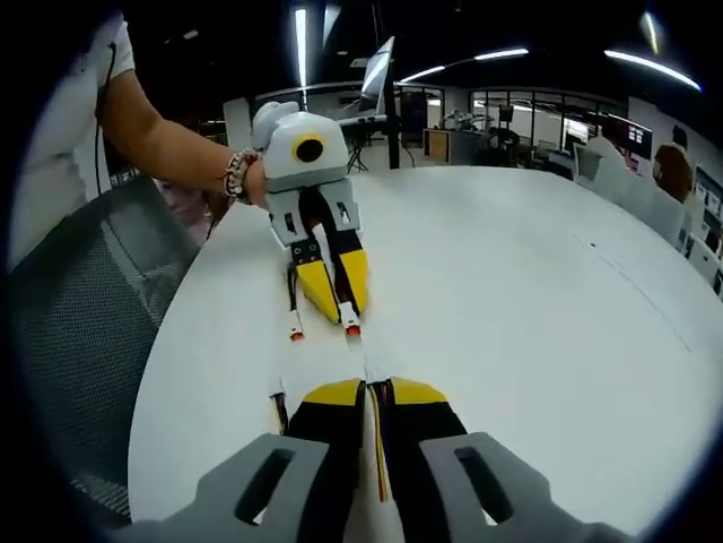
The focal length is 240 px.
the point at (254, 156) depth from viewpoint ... 9.2 inches
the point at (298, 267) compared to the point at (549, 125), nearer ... the point at (298, 267)
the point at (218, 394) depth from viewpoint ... 5.0 inches
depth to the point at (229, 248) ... 11.9 inches
